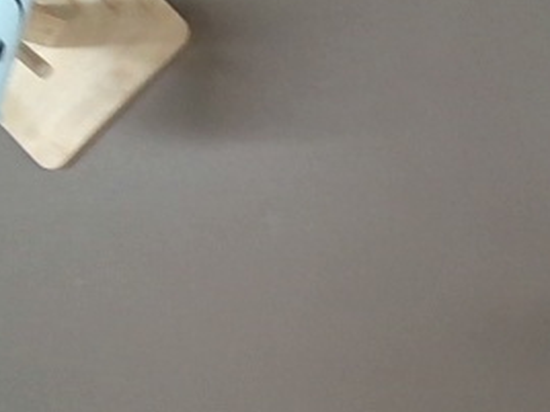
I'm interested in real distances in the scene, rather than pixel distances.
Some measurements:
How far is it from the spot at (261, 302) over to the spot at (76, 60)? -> 23.5 centimetres
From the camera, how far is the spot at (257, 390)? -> 63.0 centimetres
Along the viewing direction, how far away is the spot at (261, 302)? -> 62.4 centimetres
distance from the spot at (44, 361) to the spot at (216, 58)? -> 28.2 centimetres
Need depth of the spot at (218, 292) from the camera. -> 63.0 centimetres
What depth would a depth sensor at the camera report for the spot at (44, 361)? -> 66.2 centimetres
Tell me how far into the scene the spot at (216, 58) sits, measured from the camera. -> 61.9 centimetres
